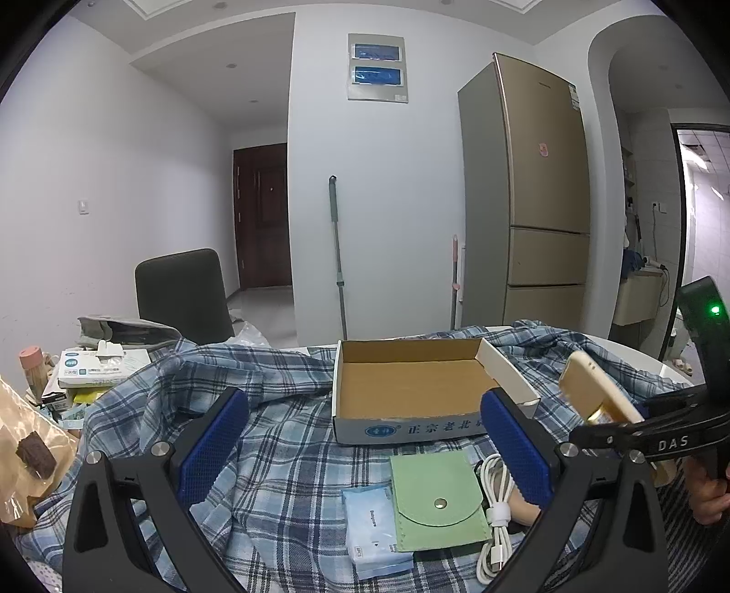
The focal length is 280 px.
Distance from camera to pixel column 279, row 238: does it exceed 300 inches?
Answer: no
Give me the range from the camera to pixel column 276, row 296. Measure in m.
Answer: Maybe 3.648 meters.
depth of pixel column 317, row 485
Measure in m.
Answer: It's 0.224 meters away.
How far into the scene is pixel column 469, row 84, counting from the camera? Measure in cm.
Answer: About 103.3 centimeters.
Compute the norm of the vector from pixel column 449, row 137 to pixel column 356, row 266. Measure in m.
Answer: It's about 0.901 meters.
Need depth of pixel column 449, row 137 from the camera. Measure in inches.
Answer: It's 50.9 inches away.
